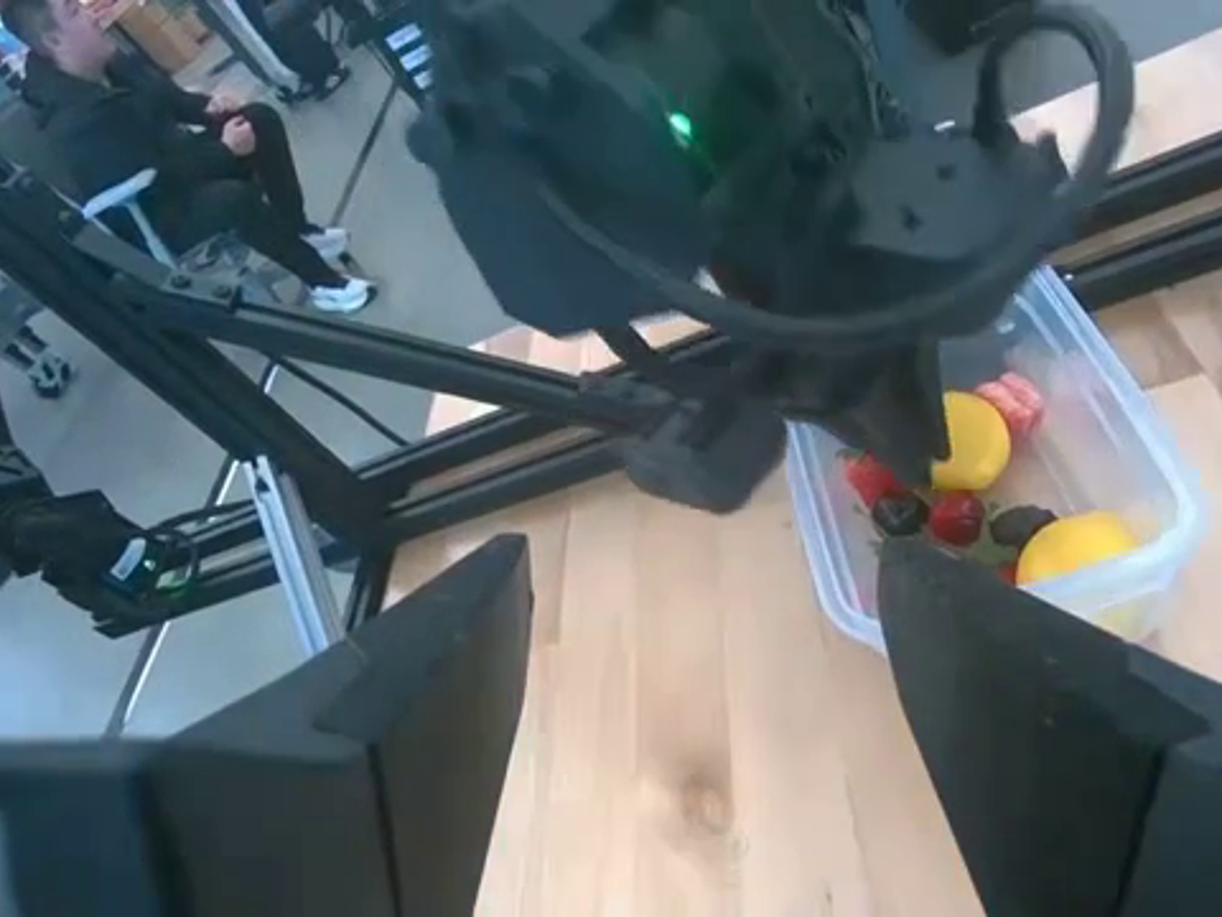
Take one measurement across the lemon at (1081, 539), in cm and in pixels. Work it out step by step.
Real span ≈ 3.9 cm
Endpoints: (1020, 560), (1124, 525)
Apparent span = √((1124 − 1020)² + (560 − 525)²) = 110 px
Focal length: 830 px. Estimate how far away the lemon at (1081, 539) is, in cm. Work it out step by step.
Distance from the camera = focal length × real span / apparent span = 830 × 3.9 / 110 = 29.4 cm
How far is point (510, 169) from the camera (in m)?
0.19
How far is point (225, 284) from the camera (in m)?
0.44
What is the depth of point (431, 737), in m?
0.07
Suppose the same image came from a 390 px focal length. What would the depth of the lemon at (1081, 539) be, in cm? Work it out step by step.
Distance from the camera = focal length × real span / apparent span = 390 × 3.9 / 110 = 13.8 cm
